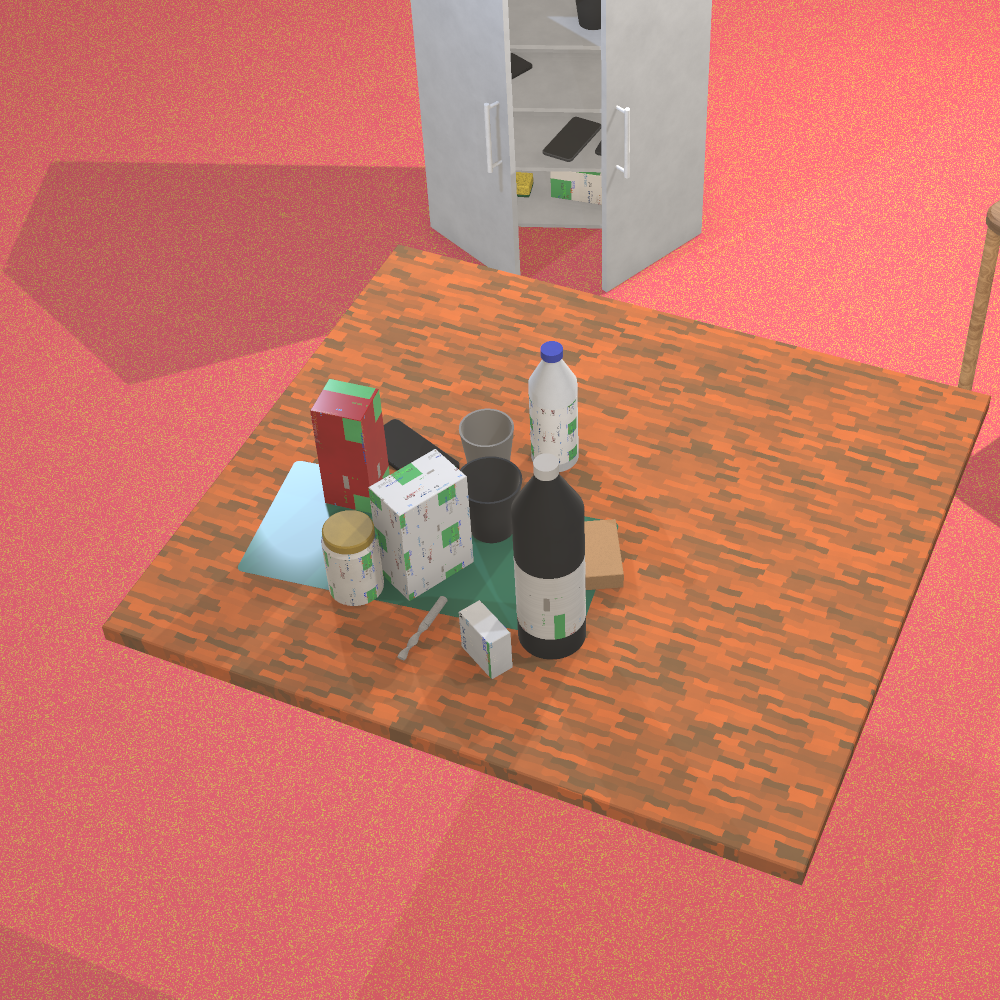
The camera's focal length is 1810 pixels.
Please report the distance between the lens and the bottle at (549, 563). Answer in centimetres. Number only. -> 218
What's the depth of the box at (485, 639) in this frame? Answer in centimetres. Number only. -> 225
Which lies at a shorter distance from the camera: the point at (712, 61) or the cup at (486, 434)? -> cup at (486, 434)
Tell me the distance between the point at (565, 391) and the bottle at (549, 563). Answer in centimetres. Number only. -> 35
